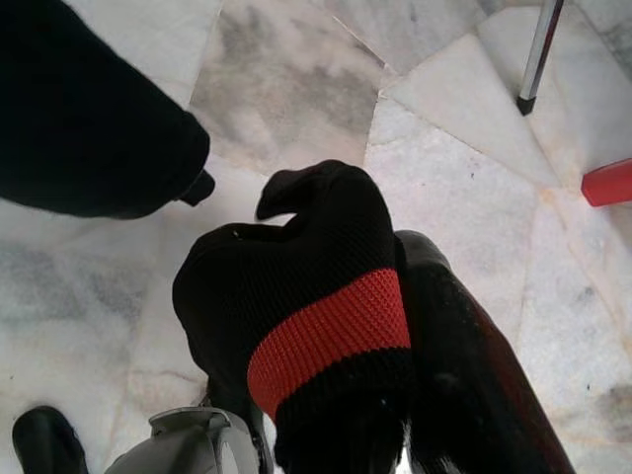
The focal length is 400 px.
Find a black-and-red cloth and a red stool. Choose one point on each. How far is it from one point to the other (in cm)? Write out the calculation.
Black-and-red cloth: at (290, 310), depth ≈ 6.1 cm
Red stool: at (599, 193), depth ≈ 68.1 cm
Offset across the image ≈ 49.4 cm
Depth offset = 68.1 - 6.1 = 62.0 cm
Straight-line distance = √(offset across the image² + depth offset²) = √(49.4² + 62.0²) = 79.3 cm
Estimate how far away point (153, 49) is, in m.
0.62
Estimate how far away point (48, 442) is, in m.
0.52
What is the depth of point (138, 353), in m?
0.56
